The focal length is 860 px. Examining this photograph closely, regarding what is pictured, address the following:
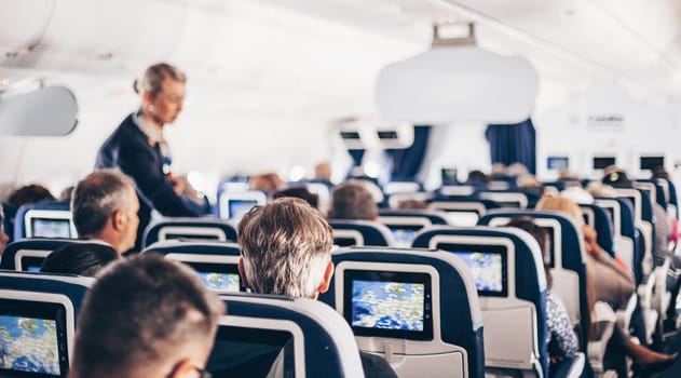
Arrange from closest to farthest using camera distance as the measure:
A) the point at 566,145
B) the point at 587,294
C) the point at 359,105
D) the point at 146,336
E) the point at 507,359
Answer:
1. the point at 146,336
2. the point at 507,359
3. the point at 587,294
4. the point at 359,105
5. the point at 566,145

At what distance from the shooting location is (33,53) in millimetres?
5520

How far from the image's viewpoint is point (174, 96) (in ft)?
14.7

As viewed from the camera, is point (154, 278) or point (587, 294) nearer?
point (154, 278)

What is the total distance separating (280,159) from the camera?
1492cm

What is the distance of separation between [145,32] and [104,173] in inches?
117

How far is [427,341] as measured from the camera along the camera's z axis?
2867 mm

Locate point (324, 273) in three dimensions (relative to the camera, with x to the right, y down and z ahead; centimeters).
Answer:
(-4, 22, 219)

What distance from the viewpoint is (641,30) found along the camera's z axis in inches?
334

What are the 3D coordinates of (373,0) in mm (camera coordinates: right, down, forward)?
(270, -1521, 6969)

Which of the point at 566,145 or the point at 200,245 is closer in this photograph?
the point at 200,245

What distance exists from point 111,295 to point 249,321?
1.66 feet

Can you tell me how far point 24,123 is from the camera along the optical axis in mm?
3771

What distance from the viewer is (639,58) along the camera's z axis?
35.7ft

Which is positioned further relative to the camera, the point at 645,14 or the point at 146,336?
the point at 645,14

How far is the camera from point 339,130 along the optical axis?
55.4ft

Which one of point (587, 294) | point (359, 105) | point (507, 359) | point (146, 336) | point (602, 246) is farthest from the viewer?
point (359, 105)

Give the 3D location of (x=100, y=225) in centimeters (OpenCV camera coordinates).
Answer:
(-97, 15, 351)

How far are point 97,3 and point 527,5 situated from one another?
11.0 ft

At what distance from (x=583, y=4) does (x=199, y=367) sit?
6.31 metres

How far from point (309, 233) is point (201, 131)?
10012 mm

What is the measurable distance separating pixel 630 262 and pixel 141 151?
3.71m

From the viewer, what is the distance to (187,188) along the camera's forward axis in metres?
5.52
